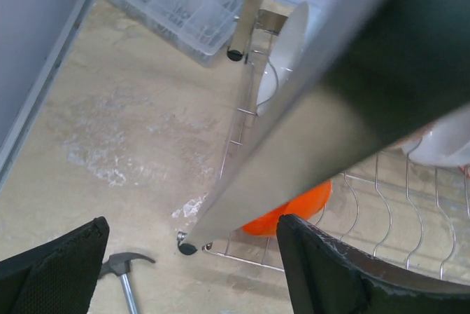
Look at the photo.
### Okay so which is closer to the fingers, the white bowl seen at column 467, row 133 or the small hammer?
small hammer

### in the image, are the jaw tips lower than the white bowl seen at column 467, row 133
yes

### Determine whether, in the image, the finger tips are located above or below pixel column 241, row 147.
below

